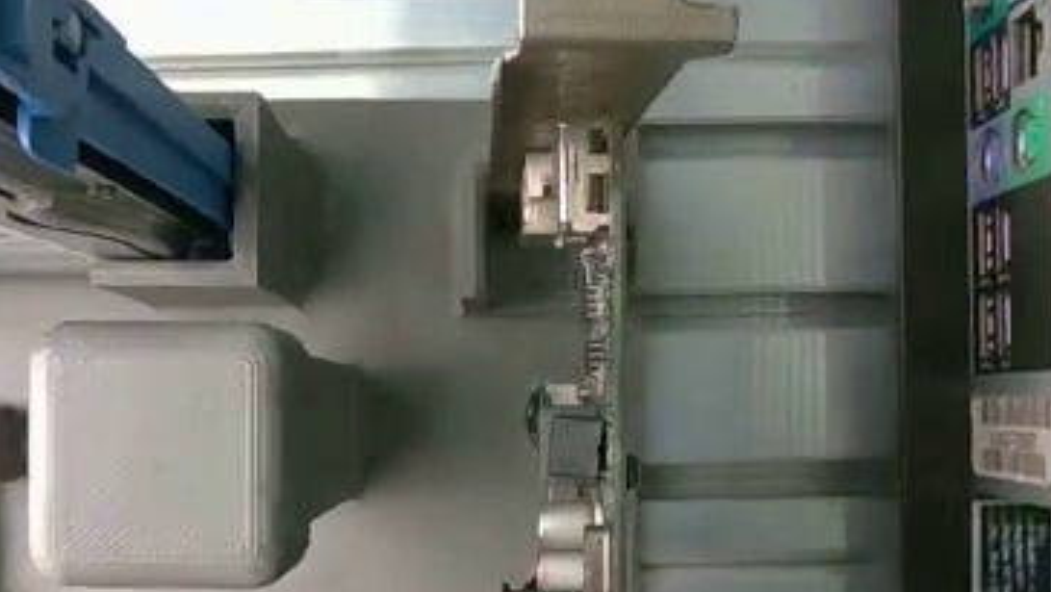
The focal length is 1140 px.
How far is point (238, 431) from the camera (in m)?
0.120
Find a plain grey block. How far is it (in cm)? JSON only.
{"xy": [192, 451], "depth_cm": 12.0}
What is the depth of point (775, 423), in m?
0.265
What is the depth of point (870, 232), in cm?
26.2
